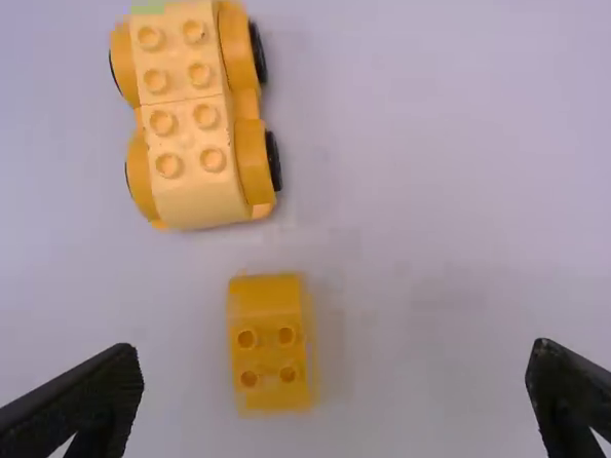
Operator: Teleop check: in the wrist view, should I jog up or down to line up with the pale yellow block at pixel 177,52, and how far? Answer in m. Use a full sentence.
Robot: In the gripper frame, the vertical correction needed to align with the pale yellow block at pixel 177,52 is 0.062 m up.
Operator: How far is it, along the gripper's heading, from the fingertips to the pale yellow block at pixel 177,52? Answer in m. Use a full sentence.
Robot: To be level with the pale yellow block at pixel 177,52, the gripper must still advance 0.092 m.
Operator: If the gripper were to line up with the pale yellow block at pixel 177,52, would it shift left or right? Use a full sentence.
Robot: Relative to my fingers, the pale yellow block at pixel 177,52 is on my left.
